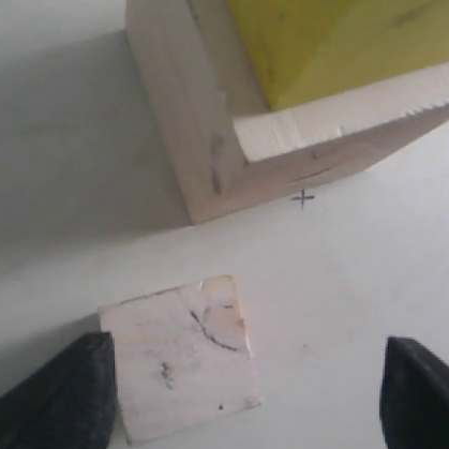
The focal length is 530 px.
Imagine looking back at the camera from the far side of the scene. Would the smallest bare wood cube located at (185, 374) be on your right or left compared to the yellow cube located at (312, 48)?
right

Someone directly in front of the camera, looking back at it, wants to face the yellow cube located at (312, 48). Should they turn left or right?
left

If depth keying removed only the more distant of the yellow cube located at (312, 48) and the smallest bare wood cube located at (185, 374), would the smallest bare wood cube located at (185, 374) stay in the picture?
no

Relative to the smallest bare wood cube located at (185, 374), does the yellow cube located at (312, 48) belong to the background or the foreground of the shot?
the foreground

